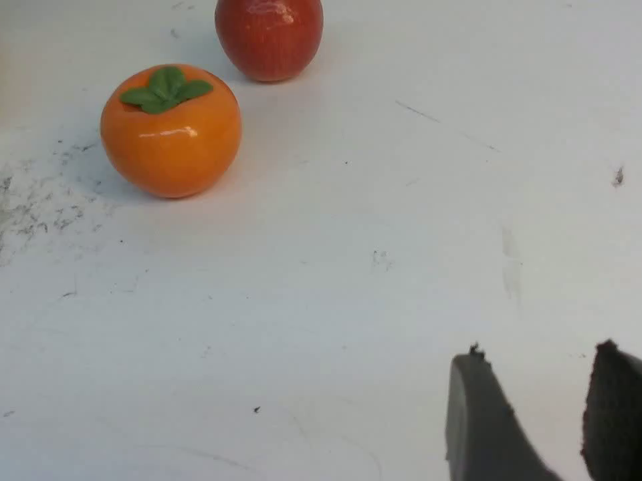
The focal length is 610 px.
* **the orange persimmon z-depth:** 33.1 cm.
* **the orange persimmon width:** 7.9 cm.
